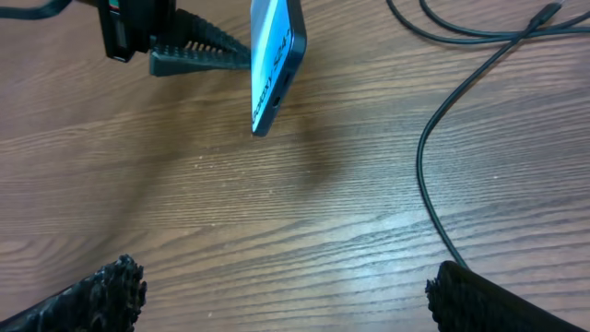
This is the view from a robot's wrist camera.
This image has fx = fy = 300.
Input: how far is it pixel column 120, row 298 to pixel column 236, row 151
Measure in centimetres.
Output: 25.3 cm
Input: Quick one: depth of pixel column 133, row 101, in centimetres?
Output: 41.0 cm
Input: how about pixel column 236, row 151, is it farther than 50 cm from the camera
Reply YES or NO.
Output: NO
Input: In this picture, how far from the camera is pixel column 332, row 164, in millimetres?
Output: 288 mm
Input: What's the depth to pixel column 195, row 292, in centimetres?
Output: 28.7 cm
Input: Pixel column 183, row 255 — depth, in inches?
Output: 12.0 in
